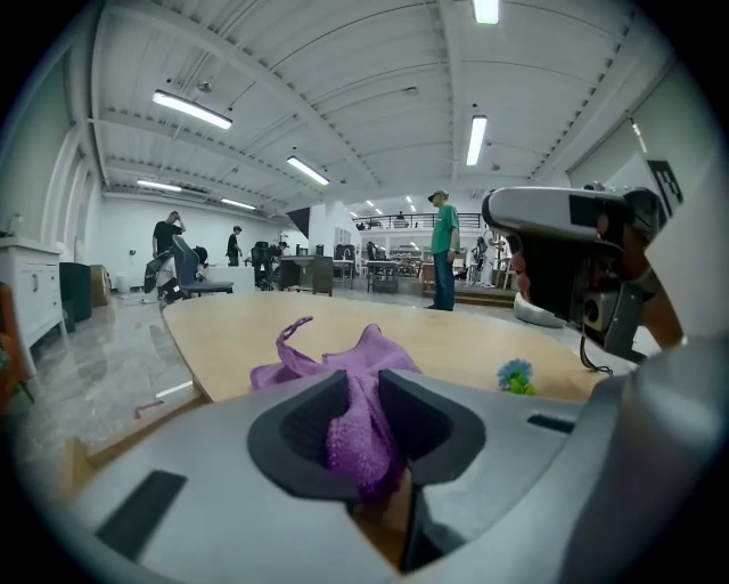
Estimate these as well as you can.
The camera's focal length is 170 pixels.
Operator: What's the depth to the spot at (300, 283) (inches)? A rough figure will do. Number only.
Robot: 115
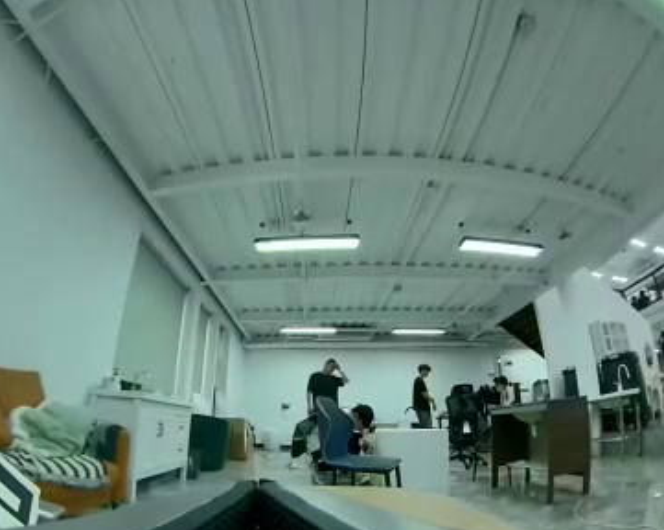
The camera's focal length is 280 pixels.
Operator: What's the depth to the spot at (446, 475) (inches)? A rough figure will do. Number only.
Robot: 91
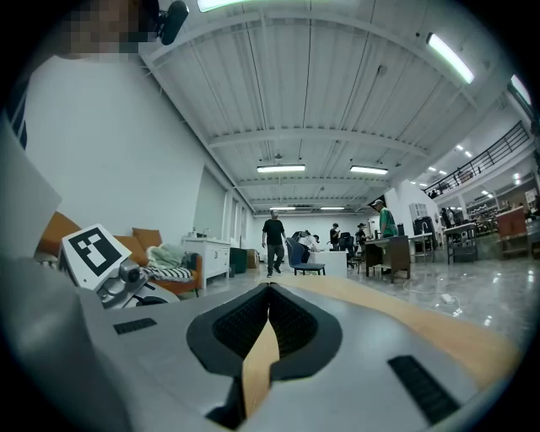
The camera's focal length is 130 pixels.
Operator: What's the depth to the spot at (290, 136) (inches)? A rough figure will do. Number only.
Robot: 84
